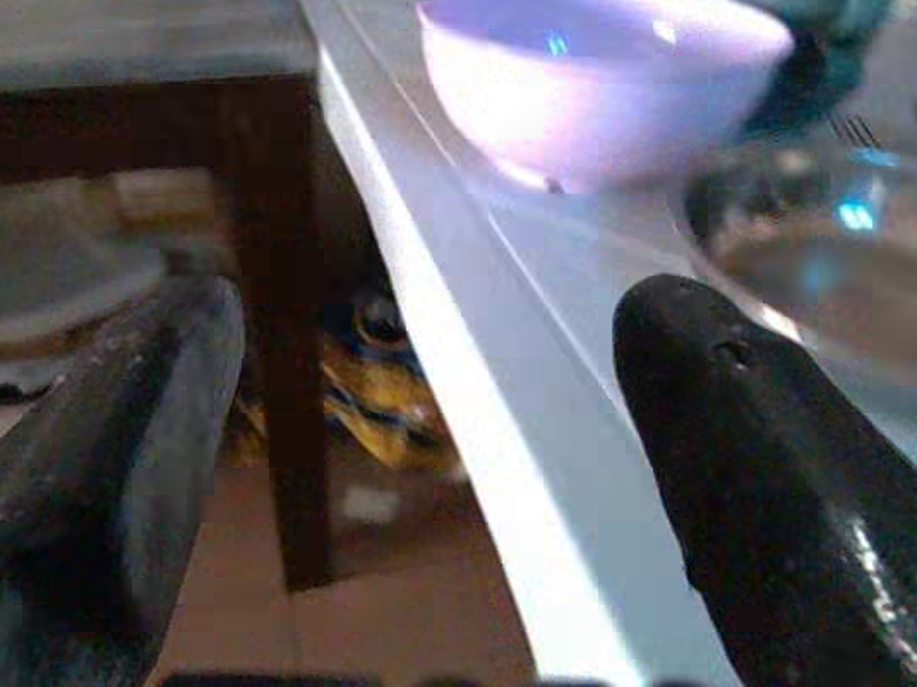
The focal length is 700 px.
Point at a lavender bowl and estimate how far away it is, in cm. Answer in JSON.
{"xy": [590, 83], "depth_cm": 23.6}
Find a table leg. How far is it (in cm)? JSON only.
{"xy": [266, 113], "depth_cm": 48.3}
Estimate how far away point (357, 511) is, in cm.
93.3
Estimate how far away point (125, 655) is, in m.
0.066
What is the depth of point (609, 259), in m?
0.261
